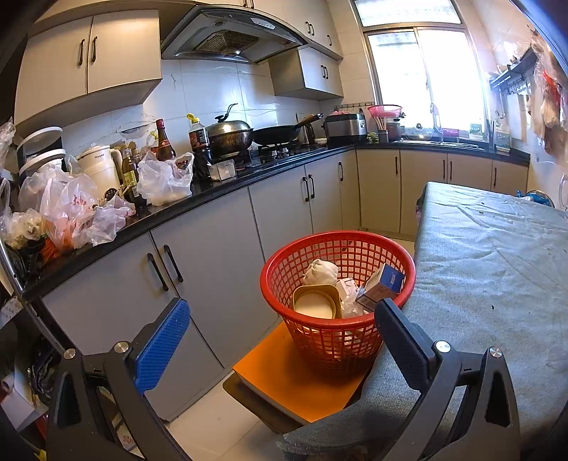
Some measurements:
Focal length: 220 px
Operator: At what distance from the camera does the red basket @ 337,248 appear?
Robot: 37.0 cm
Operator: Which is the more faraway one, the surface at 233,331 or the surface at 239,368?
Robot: The surface at 233,331
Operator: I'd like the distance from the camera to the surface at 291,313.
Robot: 21.6 cm
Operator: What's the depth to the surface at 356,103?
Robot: 178.5 cm
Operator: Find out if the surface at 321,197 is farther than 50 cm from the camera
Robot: Yes
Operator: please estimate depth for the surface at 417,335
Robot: 6.9 cm
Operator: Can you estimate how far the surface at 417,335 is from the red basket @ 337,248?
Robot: 30.5 cm
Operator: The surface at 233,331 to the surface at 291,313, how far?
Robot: 71.5 cm
